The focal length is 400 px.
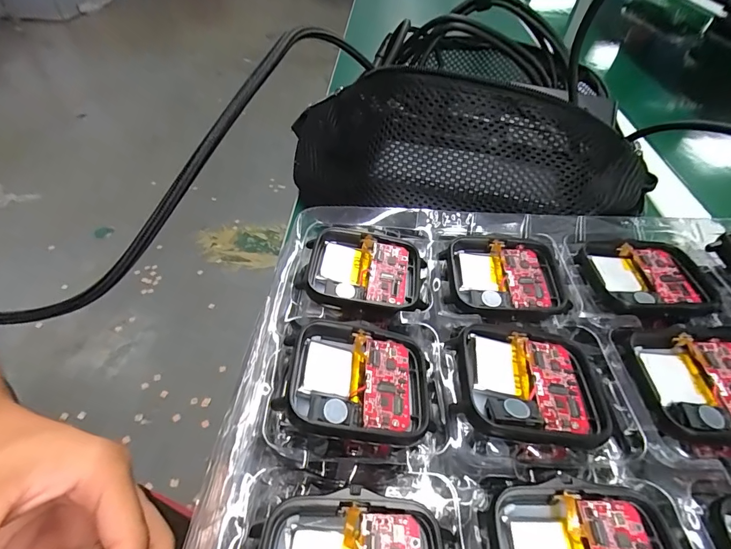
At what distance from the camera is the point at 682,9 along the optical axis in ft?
3.194

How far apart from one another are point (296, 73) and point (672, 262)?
4.646ft

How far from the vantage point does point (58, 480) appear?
0.618 feet

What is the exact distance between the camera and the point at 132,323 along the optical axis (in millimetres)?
1076

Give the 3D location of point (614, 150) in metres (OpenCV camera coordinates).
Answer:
(0.167, -0.083, 0.269)

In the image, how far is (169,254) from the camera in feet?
4.030

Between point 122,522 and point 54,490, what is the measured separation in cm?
3.5

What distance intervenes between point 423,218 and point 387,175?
92mm

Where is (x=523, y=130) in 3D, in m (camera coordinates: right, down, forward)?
(0.094, -0.086, 0.240)

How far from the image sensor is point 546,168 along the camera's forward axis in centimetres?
24.3

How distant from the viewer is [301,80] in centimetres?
131.6

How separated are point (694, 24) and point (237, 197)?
1.408 m

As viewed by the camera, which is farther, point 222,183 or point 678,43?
point 222,183

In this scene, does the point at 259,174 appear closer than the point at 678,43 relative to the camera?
No

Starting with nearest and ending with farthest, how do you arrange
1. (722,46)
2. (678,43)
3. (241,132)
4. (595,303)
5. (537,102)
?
1. (595,303)
2. (537,102)
3. (722,46)
4. (678,43)
5. (241,132)

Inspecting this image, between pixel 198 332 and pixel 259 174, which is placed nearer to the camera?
pixel 198 332

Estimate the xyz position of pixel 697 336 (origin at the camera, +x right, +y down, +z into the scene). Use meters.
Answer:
(0.114, 0.022, 0.139)

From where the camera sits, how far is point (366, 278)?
0.158 m

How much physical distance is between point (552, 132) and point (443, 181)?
0.225 feet

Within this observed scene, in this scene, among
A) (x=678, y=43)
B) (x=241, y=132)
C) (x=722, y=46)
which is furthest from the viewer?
(x=241, y=132)

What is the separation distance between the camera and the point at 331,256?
6.45 inches

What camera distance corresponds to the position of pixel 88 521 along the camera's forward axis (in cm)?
21.1

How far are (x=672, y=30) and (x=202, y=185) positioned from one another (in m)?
1.509
